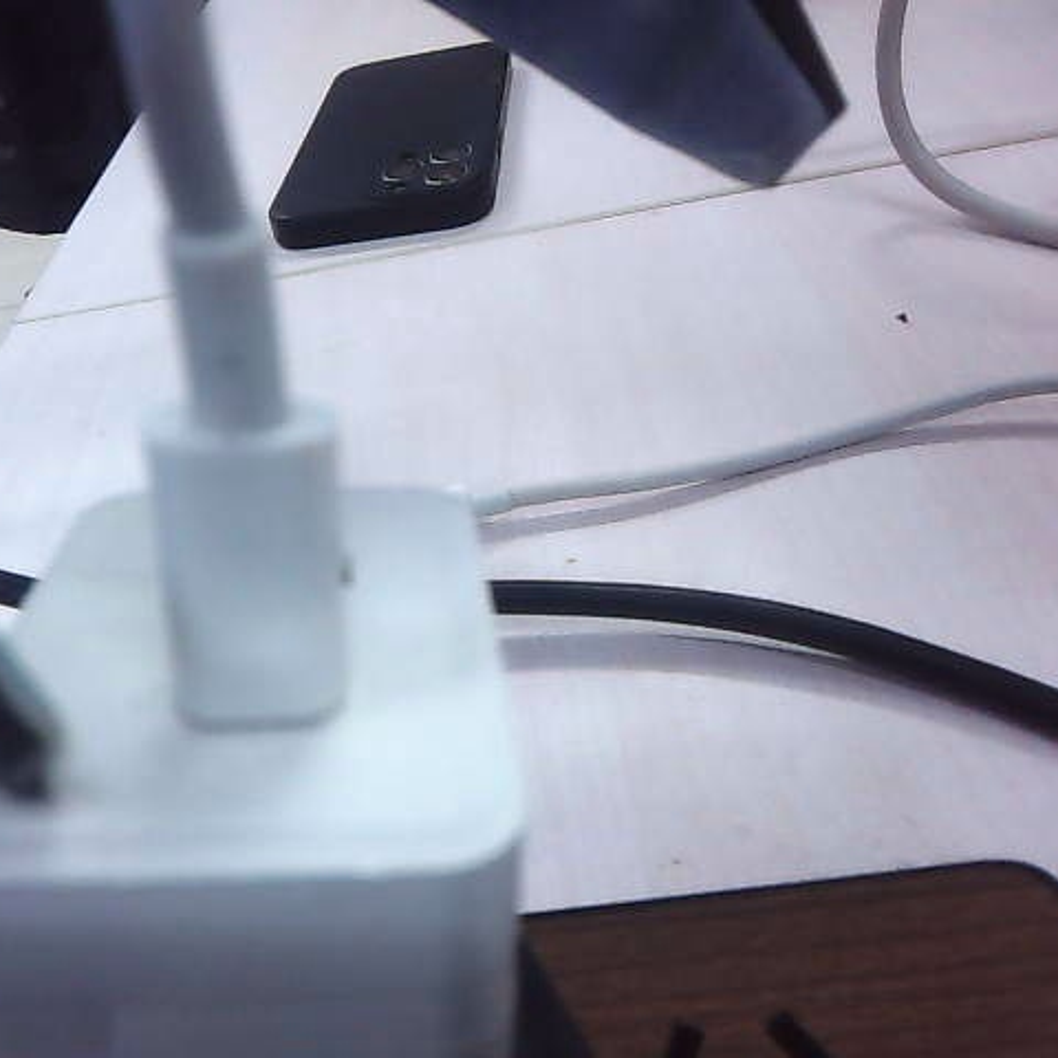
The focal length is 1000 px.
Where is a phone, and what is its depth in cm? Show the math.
Position in the image: (400, 153)
Edge pixels: (295, 160), (502, 130)
Apparent size = √((502 - 295)² + (160 - 130)²) = 209 px
Physical size ≈ 8.5 cm
Depth = focal length · physical size / apparent size = 1000 · 8.5 / 209 = 40.7 cm
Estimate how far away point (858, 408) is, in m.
0.244
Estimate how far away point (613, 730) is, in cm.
19.0
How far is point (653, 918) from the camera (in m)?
0.131
